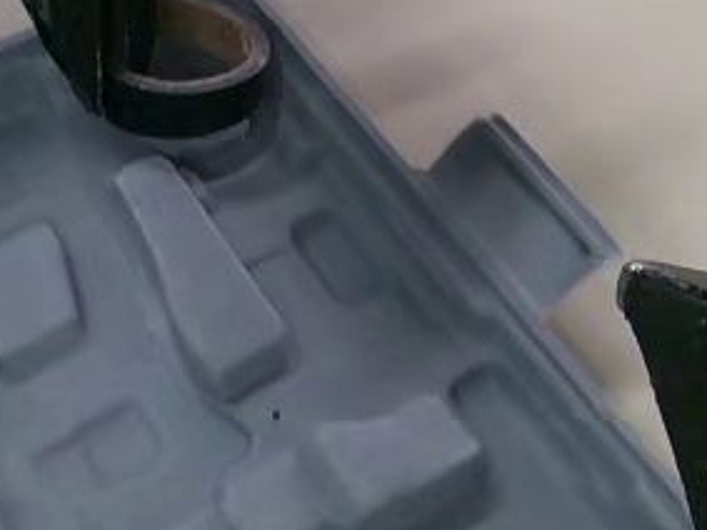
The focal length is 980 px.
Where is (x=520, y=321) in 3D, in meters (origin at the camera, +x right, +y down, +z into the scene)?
(0.033, 0.011, 0.203)

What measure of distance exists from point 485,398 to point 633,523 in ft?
0.115

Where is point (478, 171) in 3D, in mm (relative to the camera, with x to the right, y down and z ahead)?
(26, -20, 213)

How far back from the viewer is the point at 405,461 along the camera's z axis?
18.9 centimetres

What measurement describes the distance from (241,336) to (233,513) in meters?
0.035

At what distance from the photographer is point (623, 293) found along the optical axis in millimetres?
108

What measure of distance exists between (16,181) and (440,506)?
0.117 meters

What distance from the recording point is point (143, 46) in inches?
8.06

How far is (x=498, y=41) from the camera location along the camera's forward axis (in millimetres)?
264

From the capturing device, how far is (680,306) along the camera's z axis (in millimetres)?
96

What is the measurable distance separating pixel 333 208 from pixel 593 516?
0.083 meters

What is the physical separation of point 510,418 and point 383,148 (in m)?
0.064

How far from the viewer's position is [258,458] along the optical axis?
0.192m

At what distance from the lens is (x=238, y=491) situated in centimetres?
18.5

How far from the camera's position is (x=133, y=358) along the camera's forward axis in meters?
0.200

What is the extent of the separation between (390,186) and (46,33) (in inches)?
3.19

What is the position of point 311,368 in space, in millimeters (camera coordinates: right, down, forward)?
(-9, 21, 203)

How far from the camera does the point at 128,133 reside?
0.740ft
